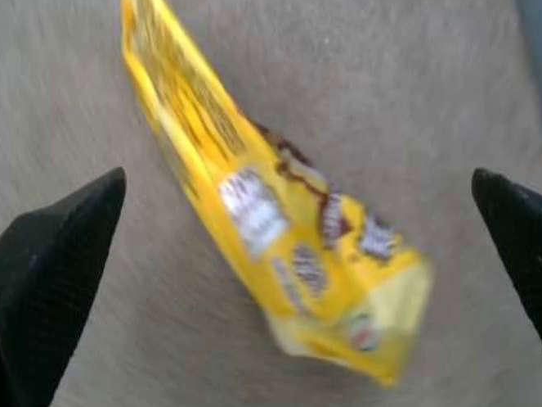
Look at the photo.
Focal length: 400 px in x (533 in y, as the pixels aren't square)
From the camera, how far is the packet located at x=280, y=222? Answer in a sentence.
From the look of it, the packet located at x=280, y=222 is 0.200 meters from the camera.

From the camera, how far is point x=249, y=332? Answer in a sentence.
From the look of it, point x=249, y=332 is 0.197 meters from the camera.

From the camera, how far is point x=244, y=7? Answer in a sentence.
From the look of it, point x=244, y=7 is 0.251 meters from the camera.

